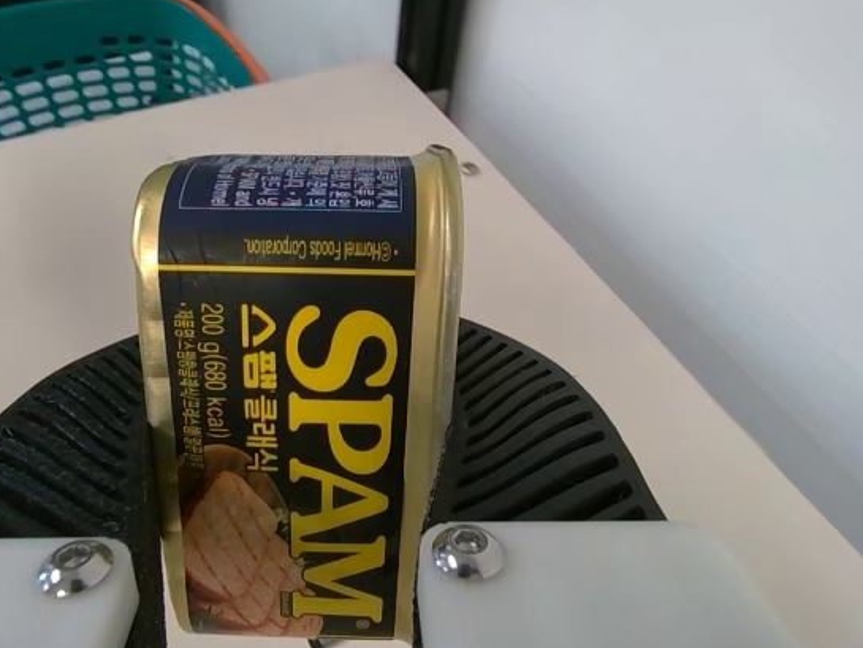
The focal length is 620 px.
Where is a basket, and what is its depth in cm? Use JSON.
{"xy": [13, 72], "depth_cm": 62.8}
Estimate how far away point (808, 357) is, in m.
0.34
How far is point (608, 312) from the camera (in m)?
0.39
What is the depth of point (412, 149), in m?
0.49
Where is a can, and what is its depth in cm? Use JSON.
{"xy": [301, 274], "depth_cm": 8.5}
